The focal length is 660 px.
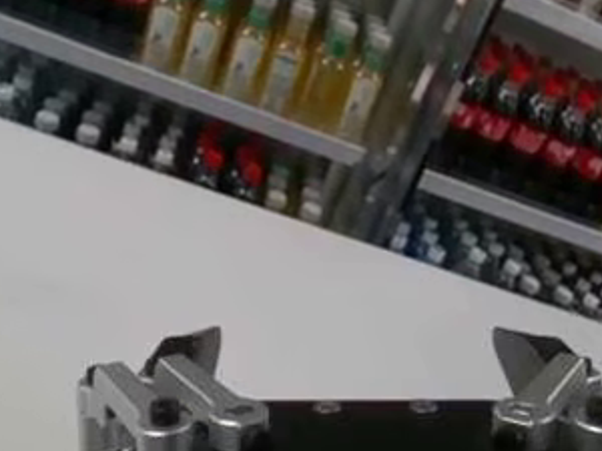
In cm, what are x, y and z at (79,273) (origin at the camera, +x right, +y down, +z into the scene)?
(-16.1, 3.4, 49.0)

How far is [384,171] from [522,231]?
591mm

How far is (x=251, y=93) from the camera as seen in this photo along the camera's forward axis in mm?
1163

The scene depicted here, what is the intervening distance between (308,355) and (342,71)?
752 millimetres

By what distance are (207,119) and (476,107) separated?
0.528 meters

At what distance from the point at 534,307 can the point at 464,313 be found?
0.115m

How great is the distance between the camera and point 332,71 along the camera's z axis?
115.4 centimetres

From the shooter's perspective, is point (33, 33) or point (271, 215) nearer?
point (271, 215)

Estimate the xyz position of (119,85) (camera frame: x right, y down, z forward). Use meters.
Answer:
(-0.371, -0.288, 1.348)

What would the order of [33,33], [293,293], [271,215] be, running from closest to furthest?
[293,293], [271,215], [33,33]

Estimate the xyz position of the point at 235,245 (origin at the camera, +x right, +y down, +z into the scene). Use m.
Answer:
(-0.058, 0.017, 0.603)

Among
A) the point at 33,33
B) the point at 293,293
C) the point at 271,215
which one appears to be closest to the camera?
the point at 293,293

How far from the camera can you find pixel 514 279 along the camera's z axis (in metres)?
1.357

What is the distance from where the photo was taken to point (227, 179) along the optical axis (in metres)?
1.228

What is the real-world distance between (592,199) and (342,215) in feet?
1.673

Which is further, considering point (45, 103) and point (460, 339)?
point (45, 103)

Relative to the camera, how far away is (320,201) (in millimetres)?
1313

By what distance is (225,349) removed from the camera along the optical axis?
479mm

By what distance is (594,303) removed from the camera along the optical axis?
136.0cm

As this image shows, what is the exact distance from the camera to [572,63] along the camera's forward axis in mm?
1451

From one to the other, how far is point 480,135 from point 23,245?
92.0cm

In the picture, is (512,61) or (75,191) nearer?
(75,191)

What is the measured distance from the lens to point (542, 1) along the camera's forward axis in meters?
1.097
